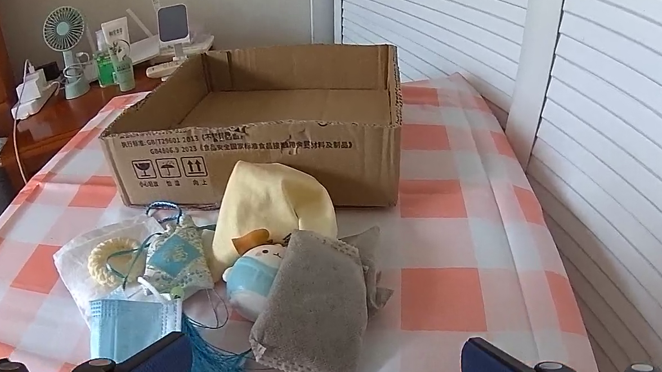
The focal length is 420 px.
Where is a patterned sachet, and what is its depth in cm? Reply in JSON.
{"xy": [177, 261], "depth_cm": 26.8}
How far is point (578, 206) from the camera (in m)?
0.389
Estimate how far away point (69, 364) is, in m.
0.239
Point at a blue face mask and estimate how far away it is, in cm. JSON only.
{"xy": [134, 328], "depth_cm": 21.8}
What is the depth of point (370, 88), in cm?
51.5
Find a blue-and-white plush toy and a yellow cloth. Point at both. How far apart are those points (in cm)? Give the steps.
Blue-and-white plush toy: at (253, 278), depth ≈ 24.3 cm
Yellow cloth: at (269, 199), depth ≈ 28.3 cm
Gap across the image ≈ 5.0 cm
Depth gap = 28.3 - 24.3 = 4.0 cm
Total distance = sqrt(gap across the image^2 + depth gap^2) = sqrt(5.0^2 + 4.0^2) = 6.4 cm
